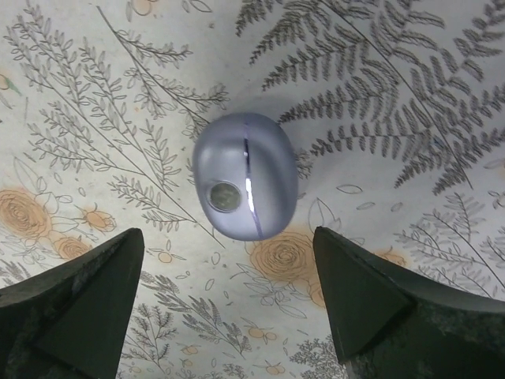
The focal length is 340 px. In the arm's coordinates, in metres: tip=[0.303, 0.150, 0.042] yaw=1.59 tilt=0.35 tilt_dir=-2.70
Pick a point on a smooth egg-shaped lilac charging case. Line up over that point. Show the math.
Smooth egg-shaped lilac charging case: pixel (245, 175)
Where the gripper would land: (231, 219)
Gap right in the picture ≈ 0.006 m
Gap up in the picture ≈ 0.023 m
Picture right, in the arm's axes = (cos(yaw), sin(yaw)) = (cos(1.59), sin(1.59)) = (-0.019, 1.000)
Picture up, in the arm's axes = (-sin(yaw), cos(yaw)) = (-1.000, -0.019)
Move = gap right × picture right + gap up × picture up = 0.006 × (-0.019, 1.000) + 0.023 × (-1.000, -0.019) = (-0.023, 0.006) m
Target = tip + move = (0.303, 0.150) + (-0.023, 0.006) = (0.280, 0.156) m
Length of the move = √((-0.023)² + 0.006²) = 0.024 m
Lined up before the move (within 0.02 m)? 0.024 ≥ 0.02, so no
